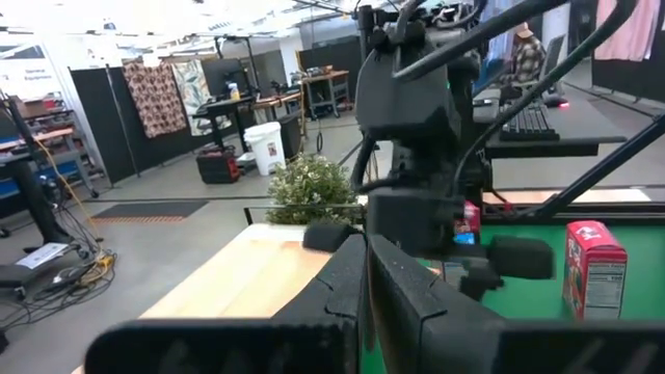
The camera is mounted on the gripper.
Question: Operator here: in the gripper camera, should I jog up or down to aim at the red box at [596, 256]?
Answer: Down from the camera's view.

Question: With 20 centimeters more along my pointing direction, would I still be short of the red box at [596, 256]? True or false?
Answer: true

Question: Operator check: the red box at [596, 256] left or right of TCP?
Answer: The red box at [596, 256]? right.

